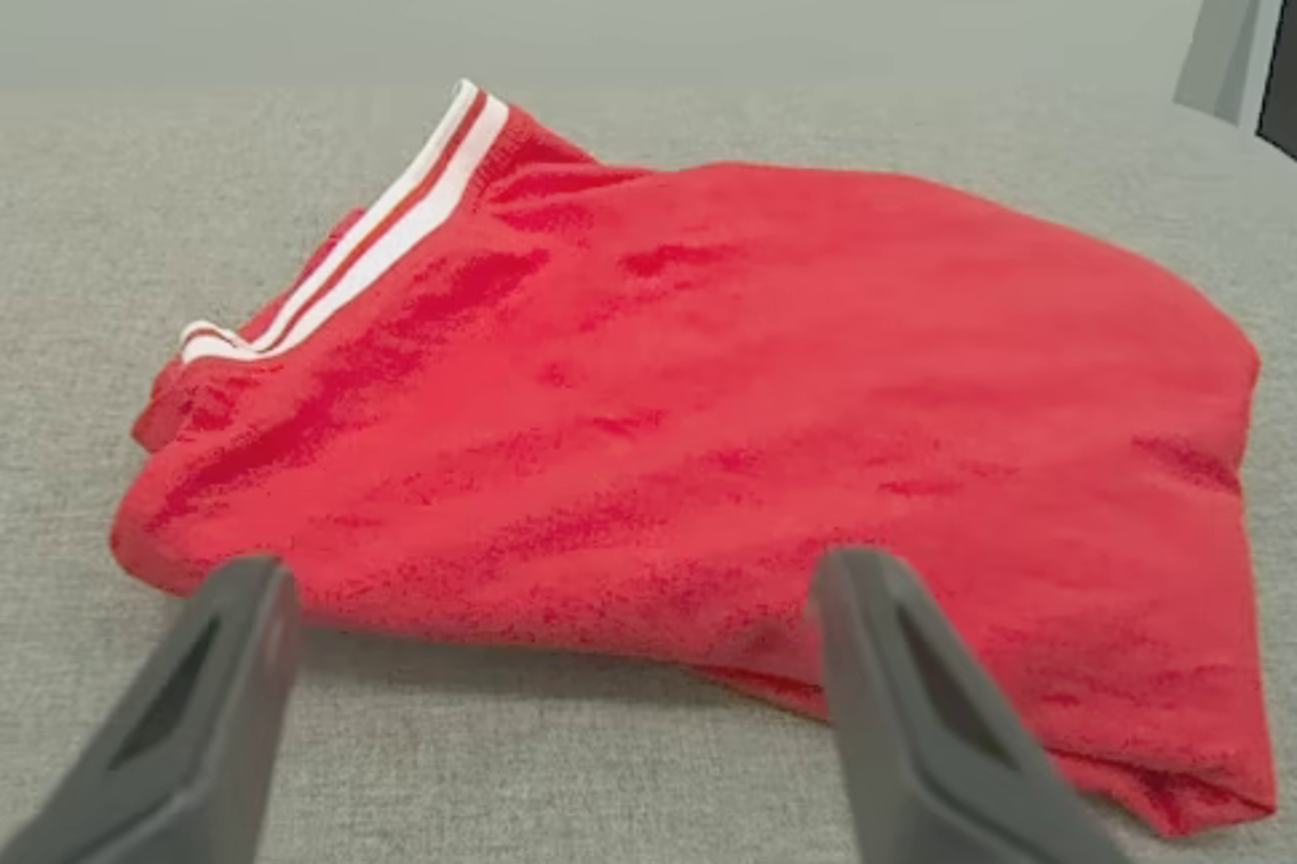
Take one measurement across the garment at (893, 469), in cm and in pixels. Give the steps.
Physical span ≈ 18.9 cm
Edge pixels: (258, 315), (1243, 555)
Span in the image = √((1243 - 258)² + (555 - 315)²) = 1014 px
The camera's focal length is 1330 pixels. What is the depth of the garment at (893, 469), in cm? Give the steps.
Distance from the camera = focal length · physical span / span in the image = 1330 · 18.9 / 1014 = 24.8 cm
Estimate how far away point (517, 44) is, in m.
0.75
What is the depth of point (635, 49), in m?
0.75
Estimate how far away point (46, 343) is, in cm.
30.3
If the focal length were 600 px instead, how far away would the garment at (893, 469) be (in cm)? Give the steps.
Distance from the camera = focal length · physical span / span in the image = 600 · 18.9 / 1014 = 11.2 cm
